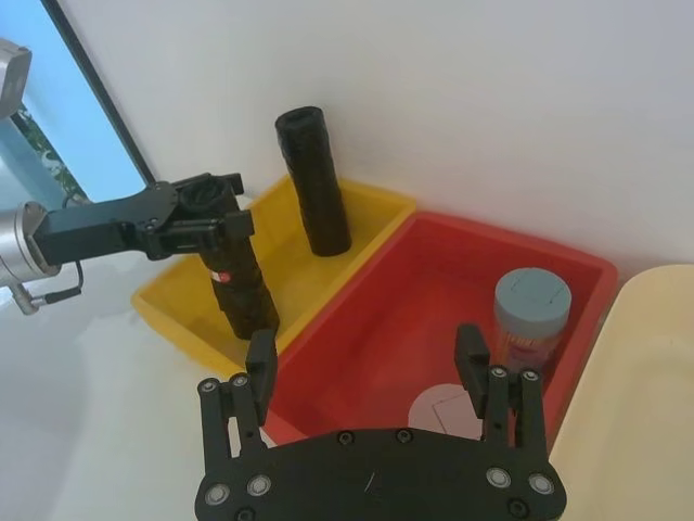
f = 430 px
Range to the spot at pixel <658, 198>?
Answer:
~28.8 cm
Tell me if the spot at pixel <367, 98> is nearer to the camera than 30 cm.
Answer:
no
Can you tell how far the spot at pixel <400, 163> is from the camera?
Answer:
~41.8 cm
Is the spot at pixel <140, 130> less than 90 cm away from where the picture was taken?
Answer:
yes
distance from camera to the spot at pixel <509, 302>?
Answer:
~29.1 cm
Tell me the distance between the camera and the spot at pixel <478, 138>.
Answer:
~35.0 cm
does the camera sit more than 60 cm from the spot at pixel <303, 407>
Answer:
no
